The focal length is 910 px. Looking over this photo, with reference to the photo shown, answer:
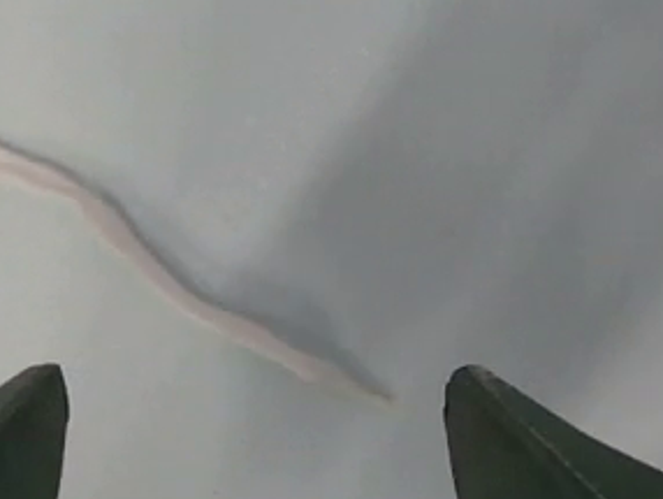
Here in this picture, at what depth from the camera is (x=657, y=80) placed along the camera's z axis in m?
0.199

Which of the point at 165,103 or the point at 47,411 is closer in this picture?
the point at 47,411

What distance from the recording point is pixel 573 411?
0.689 feet

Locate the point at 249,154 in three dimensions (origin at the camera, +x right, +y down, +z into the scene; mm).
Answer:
(-20, -22, 212)

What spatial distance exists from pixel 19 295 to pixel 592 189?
0.139 meters

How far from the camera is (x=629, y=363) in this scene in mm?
207

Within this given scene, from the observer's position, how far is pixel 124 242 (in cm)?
21.8

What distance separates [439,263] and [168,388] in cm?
7.3

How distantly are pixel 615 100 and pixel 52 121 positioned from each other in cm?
13.0

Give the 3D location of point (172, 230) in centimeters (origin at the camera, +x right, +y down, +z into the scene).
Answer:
(-3.8, -0.4, 21.6)

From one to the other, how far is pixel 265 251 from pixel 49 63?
0.069 metres

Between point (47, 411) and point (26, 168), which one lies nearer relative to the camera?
point (47, 411)

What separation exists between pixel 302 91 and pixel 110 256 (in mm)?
61

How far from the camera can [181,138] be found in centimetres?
21.3

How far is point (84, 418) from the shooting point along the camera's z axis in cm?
22.5

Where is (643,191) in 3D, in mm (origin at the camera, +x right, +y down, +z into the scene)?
(67, -12, 202)

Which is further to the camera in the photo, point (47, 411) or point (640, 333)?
point (640, 333)

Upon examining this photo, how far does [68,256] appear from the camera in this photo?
0.220 m

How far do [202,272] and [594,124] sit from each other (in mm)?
95

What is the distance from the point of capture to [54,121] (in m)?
0.216

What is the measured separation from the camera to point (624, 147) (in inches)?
7.94
